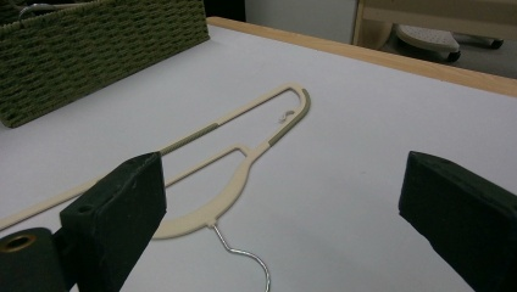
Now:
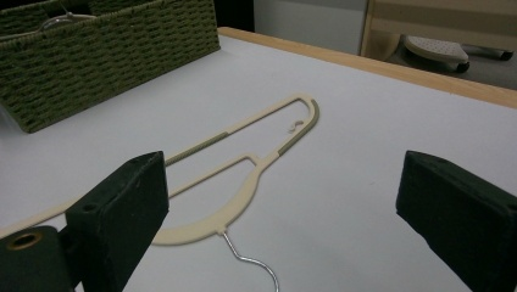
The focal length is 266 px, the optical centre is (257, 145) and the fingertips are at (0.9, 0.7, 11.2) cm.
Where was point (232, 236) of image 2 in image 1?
[222, 229]
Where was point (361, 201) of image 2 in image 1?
[353, 191]
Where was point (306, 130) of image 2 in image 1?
[297, 120]
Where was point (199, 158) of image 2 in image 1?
[189, 150]
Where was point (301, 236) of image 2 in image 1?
[293, 227]
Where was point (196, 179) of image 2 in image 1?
[187, 171]
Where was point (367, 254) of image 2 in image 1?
[360, 245]
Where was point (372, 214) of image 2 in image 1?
[364, 205]
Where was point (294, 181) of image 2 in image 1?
[285, 172]
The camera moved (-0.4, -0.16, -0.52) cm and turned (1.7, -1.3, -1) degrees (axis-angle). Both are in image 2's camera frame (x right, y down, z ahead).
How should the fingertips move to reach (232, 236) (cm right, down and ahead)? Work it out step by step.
In image 1: (222, 229)
Lens distortion: small
Corrected for the turn = (222, 229) rotated by (-1.7, 1.3, 1) degrees = (226, 237)
Parallax in x = 226 - 232 = -6 px, too small to triangulate
Depth ≈ 23.2 cm
Right of the camera = (x - centre x) · depth / focal length = (232 - 257) · 23.2 / 266 = -2.2 cm
Down from the camera = (y - centre y) · depth / focal length = (236 - 145) · 23.2 / 266 = 7.9 cm
From the fingertips = (right, down, depth) - fingertips = (-2.2, 7.9, 23.2) - (0.9, 0.7, 11.2) = (-3.1, 7.2, 12.0) cm
Between the fingers? no
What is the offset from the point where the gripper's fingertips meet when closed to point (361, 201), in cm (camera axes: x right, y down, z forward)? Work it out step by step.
In image 1: (353, 191)
Lens distortion: small
Corrected for the turn = (353, 191) rotated by (-1.7, 1.3, 1) degrees = (360, 201)
Parallax in x = 360 - 361 = -1 px, too small to triangulate
Depth ≈ 24.7 cm
Right of the camera = (x - centre x) · depth / focal length = (361 - 257) · 24.7 / 266 = 9.7 cm
Down from the camera = (y - centre y) · depth / focal length = (201 - 145) · 24.7 / 266 = 5.2 cm
From the fingertips = (right, down, depth) - fingertips = (9.7, 5.2, 24.7) - (0.9, 0.7, 11.2) = (8.8, 4.5, 13.5) cm
Between the fingers? no
